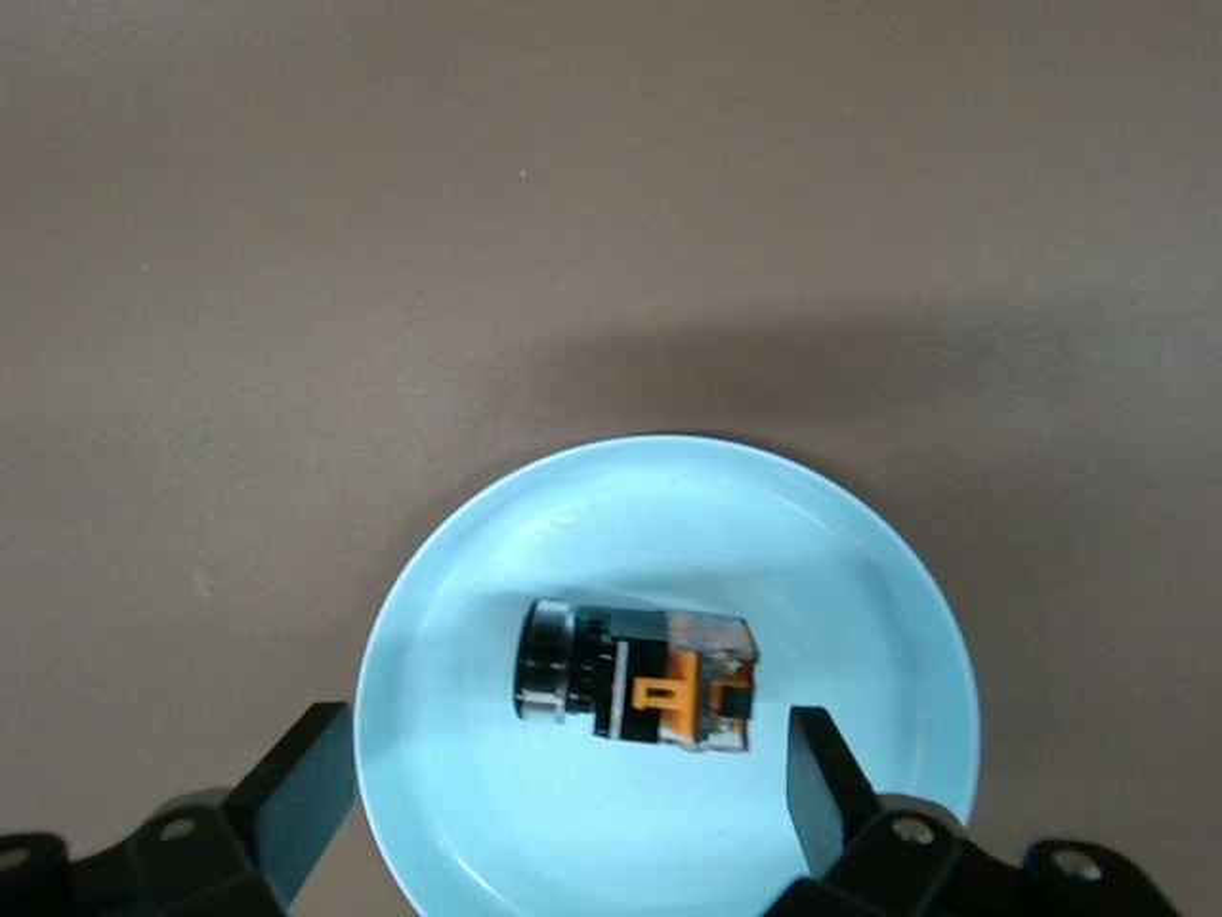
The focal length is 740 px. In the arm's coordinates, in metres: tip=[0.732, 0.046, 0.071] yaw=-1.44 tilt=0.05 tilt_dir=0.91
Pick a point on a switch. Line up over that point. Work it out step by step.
Switch: pixel (640, 679)
Where the gripper would land: (585, 683)
Error right in the picture: about 0.015 m
Error up in the picture: about 0.002 m
Picture right, in the arm's axes = (cos(yaw), sin(yaw)) = (cos(-1.44), sin(-1.44)) = (0.130, -0.991)
Picture up, in the arm's axes = (-sin(yaw), cos(yaw)) = (0.991, 0.130)
Move = error right * picture right + error up * picture up = 0.015 * (0.130, -0.991) + 0.002 * (0.991, 0.130) = (0.004, -0.015) m
New position = tip + move = (0.732, 0.046) + (0.004, -0.015) = (0.736, 0.031) m
Distance to move = sqrt(0.004^2 + (-0.015)^2) = 0.016 m
Lined up to begin with (within 0.02 m)? 0.016 < 0.02, so yes
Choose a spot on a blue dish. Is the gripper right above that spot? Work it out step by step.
Blue dish: pixel (440, 631)
Where the gripper would land: (585, 683)
Error right in the picture: about -0.046 m
Error up in the picture: about 0.009 m
Picture right, in the arm's axes = (cos(yaw), sin(yaw)) = (cos(-1.44), sin(-1.44)) = (0.130, -0.991)
Picture up, in the arm's axes = (-sin(yaw), cos(yaw)) = (0.991, 0.130)
Move = error right * picture right + error up * picture up = -0.046 * (0.130, -0.991) + 0.009 * (0.991, 0.130) = (0.003, 0.047) m
New position = tip + move = (0.732, 0.046) + (0.003, 0.047) = (0.735, 0.093) m
Distance to move = sqrt(0.003^2 + 0.047^2) = 0.047 m
Lined up (within 0.02 m)? 0.047 >= 0.02, so no
